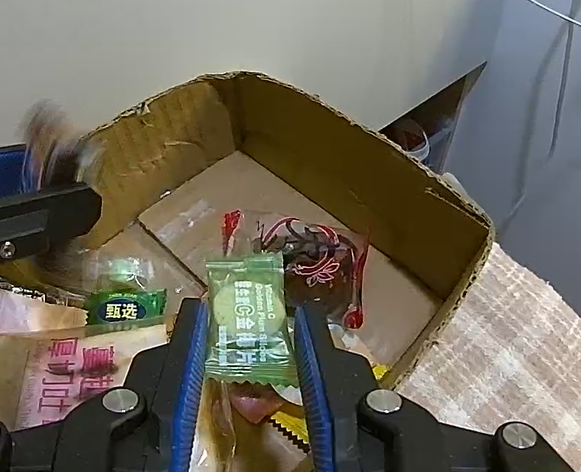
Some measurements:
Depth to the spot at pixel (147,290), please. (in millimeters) I'd estimate 212mm.
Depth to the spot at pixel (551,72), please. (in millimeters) I'd estimate 514mm.
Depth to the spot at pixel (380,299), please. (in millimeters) I'd estimate 217mm.
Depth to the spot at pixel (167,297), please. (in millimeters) I'd estimate 216mm.
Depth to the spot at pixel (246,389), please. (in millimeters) I'd estimate 178mm.
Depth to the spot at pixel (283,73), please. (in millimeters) I'd estimate 330mm.
